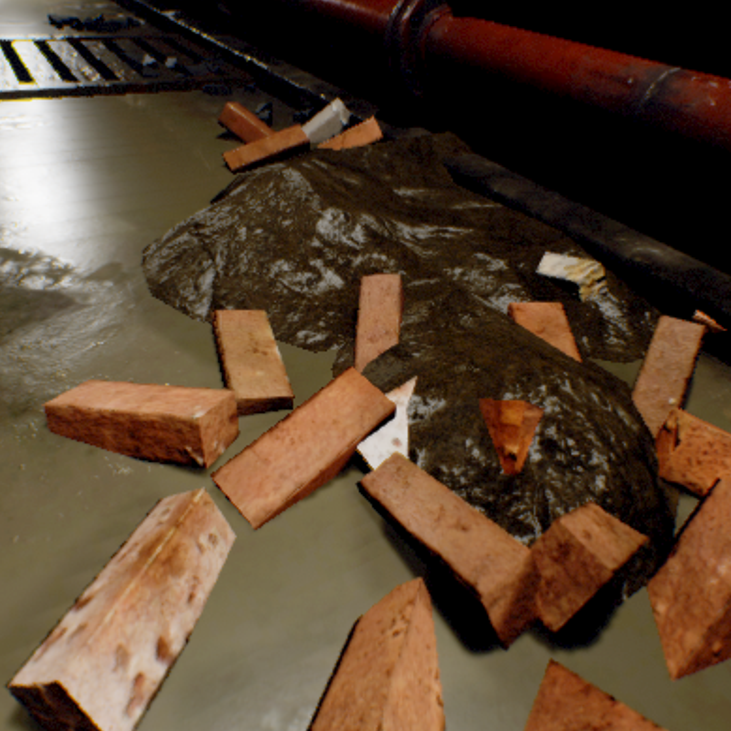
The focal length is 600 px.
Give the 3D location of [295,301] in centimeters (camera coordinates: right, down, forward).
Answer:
(-17, -15, 142)

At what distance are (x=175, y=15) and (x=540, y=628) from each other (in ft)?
15.7

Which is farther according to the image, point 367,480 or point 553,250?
point 553,250

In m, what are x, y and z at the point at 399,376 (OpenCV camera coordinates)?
(0.06, 0.02, 1.16)

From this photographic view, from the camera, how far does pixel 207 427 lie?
1007 mm

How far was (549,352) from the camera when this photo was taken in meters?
1.17

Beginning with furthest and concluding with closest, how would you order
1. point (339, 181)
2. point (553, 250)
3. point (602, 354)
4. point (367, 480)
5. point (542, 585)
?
point (339, 181) → point (553, 250) → point (602, 354) → point (367, 480) → point (542, 585)

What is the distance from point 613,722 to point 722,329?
3.34ft

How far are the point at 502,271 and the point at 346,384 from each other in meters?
0.69

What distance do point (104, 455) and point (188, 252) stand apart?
0.63 m

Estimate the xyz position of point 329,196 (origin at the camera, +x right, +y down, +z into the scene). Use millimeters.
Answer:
(-100, -473, 1648)

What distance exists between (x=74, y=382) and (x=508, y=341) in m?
0.86

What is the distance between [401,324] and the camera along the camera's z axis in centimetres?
132

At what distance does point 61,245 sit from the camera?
164cm

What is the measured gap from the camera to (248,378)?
1.18 m

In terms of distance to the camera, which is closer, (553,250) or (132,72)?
(553,250)

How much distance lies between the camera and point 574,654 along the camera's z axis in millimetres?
834

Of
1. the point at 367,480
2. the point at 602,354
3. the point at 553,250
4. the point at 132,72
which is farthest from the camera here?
the point at 132,72

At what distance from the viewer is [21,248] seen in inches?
63.5

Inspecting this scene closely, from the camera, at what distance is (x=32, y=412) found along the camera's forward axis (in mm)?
1121

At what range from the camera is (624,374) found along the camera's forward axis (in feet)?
4.44

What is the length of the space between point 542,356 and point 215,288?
778 millimetres
